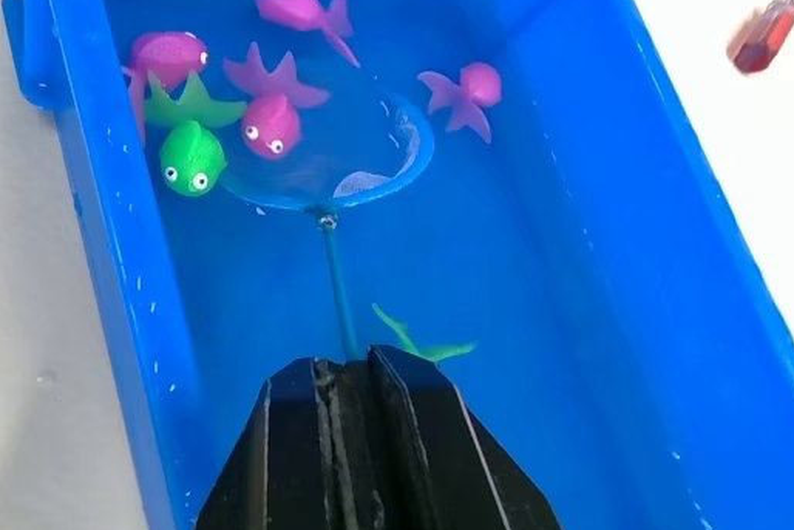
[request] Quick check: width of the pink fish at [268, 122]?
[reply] 1.9cm.
